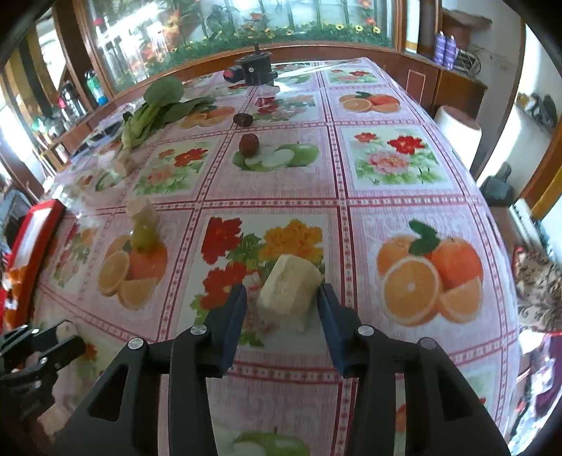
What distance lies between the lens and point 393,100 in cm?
23.7

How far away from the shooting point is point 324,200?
0.167 meters

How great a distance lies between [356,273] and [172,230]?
150 millimetres

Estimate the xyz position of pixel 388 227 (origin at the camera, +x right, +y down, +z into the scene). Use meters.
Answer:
(0.080, -0.004, 0.143)

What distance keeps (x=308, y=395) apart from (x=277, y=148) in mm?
216

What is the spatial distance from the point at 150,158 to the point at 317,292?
27.2 cm

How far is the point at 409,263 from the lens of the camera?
126 mm

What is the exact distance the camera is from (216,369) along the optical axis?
0.064 meters

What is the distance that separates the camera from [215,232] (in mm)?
165

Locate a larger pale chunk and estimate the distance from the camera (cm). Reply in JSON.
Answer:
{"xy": [288, 295], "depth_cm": 10.8}

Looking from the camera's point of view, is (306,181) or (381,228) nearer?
(381,228)

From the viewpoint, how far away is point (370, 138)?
7.88 inches

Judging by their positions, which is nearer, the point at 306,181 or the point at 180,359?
the point at 180,359

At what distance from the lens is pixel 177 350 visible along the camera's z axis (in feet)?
0.207

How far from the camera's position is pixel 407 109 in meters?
0.221

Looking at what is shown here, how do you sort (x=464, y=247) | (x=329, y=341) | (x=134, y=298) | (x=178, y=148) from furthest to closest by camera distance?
(x=178, y=148) → (x=134, y=298) → (x=464, y=247) → (x=329, y=341)

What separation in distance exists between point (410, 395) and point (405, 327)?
0.208 feet

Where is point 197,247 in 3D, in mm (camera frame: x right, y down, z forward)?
(-63, 11, 159)
